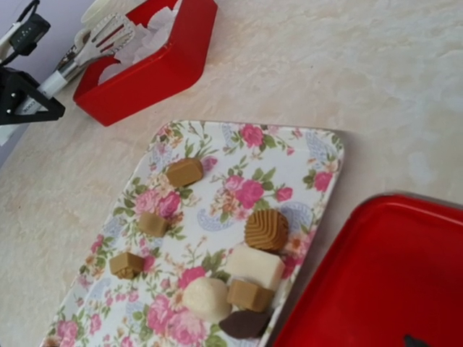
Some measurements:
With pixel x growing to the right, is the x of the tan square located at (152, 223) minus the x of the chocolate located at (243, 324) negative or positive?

Negative

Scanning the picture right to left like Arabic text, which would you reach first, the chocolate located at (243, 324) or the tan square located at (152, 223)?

The chocolate

